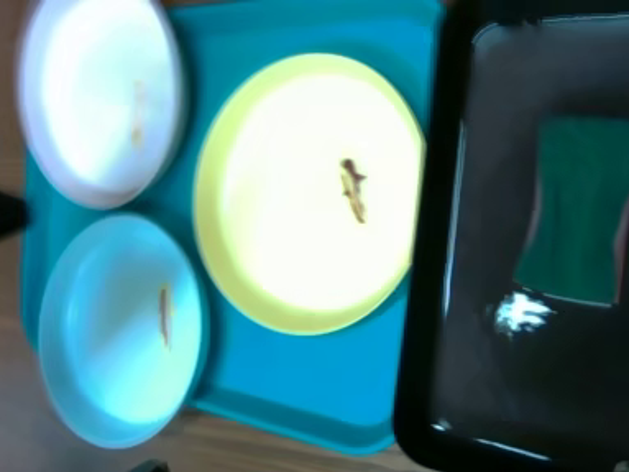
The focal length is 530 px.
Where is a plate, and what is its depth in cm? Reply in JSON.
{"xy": [307, 165], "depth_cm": 37.2}
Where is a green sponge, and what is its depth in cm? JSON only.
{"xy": [593, 153], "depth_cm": 27.3}
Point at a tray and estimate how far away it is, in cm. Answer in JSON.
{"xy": [304, 387], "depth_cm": 38.3}
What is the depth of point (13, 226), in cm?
27.0
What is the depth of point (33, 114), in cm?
46.5
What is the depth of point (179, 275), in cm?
41.9
